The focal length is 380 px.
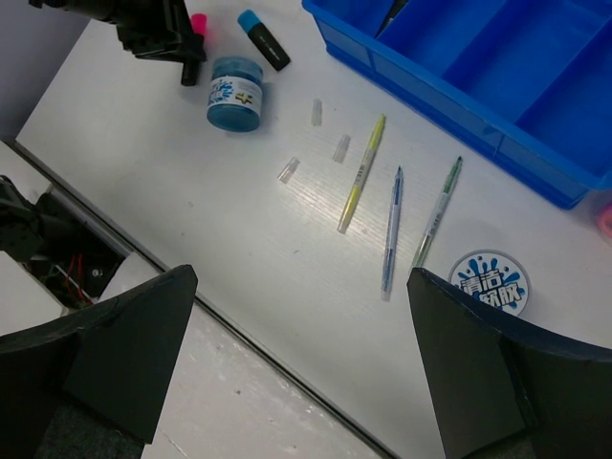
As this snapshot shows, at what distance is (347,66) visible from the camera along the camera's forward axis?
462mm

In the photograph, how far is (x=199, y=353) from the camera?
1.443ft

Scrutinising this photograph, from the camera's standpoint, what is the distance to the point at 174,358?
131 mm

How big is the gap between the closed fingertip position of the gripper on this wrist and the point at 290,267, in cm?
28.6

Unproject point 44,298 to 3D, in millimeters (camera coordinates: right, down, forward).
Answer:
(-394, 105, 541)

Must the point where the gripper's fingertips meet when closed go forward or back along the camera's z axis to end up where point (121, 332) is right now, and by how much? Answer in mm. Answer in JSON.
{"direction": "back", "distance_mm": 54}

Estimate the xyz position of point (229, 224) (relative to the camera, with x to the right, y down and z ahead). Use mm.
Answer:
(-105, -3, 469)

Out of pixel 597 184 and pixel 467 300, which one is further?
pixel 597 184

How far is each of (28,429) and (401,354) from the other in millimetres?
352

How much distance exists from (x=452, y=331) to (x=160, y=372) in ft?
0.295

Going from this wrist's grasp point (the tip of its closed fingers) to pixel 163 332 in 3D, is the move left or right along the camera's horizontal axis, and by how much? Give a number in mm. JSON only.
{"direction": "left", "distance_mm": 43}

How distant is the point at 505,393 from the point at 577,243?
345mm

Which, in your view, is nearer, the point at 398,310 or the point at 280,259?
the point at 398,310

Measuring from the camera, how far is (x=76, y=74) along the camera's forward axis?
2.037ft

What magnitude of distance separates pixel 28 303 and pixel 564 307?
0.687m

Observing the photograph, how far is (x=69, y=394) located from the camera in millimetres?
75

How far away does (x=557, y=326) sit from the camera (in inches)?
13.37

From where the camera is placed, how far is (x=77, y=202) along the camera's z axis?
21.90 inches

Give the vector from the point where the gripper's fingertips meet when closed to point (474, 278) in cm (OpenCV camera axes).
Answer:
(13.7, 2.4, 15.7)

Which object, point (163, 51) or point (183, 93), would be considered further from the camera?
point (183, 93)

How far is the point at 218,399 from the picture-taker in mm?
422

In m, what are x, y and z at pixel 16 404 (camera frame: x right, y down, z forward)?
(-0.050, 0.030, 0.062)

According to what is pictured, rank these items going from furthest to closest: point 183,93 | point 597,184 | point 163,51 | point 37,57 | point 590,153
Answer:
point 37,57
point 183,93
point 163,51
point 590,153
point 597,184

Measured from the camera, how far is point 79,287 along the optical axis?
1.676 ft

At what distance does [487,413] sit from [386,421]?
1.068 feet

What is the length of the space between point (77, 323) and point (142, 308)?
2.1 cm

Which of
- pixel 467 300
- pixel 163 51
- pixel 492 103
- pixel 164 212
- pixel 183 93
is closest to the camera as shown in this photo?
pixel 467 300
